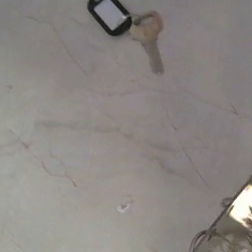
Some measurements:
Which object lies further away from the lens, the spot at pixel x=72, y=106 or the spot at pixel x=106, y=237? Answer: The spot at pixel x=72, y=106 is farther.
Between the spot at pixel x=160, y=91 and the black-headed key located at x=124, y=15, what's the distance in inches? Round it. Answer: Straight line: 3 inches.
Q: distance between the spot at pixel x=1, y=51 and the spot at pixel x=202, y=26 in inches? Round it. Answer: Estimated: 6 inches.
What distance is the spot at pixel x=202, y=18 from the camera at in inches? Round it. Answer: About 12 inches.
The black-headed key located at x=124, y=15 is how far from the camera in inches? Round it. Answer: About 12 inches from the camera.
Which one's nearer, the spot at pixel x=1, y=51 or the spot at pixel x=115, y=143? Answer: It's the spot at pixel x=115, y=143.
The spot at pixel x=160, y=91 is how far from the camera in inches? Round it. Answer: Roughly 11 inches.
